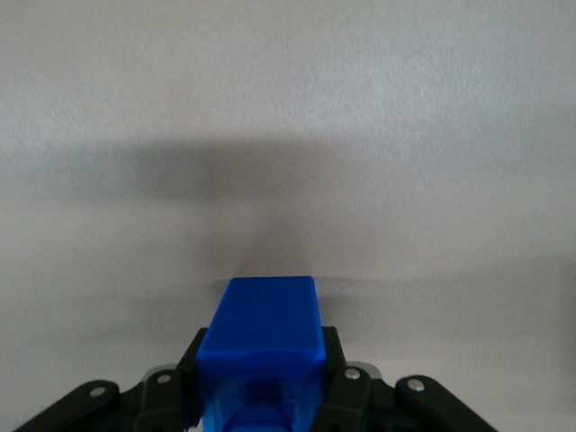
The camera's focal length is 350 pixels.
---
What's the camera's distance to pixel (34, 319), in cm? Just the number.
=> 19
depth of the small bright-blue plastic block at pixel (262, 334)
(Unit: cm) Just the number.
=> 13
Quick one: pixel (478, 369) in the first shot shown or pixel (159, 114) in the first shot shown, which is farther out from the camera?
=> pixel (478, 369) in the first shot shown
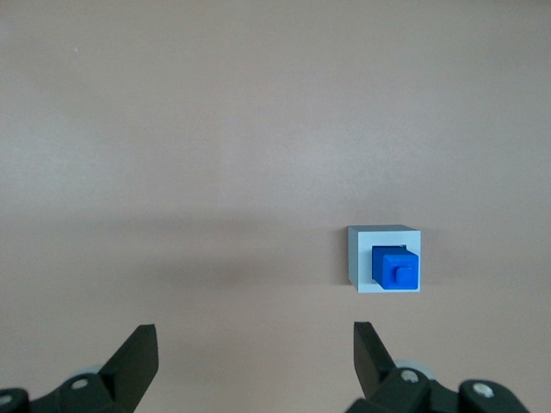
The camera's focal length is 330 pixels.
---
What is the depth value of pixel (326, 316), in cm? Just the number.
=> 57
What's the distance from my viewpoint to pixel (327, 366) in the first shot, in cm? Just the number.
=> 11
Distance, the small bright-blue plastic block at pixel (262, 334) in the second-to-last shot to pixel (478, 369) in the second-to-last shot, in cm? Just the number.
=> 14
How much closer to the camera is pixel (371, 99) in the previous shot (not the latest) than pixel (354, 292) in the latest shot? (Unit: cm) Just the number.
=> 40
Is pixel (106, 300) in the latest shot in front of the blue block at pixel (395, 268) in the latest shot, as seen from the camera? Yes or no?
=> no
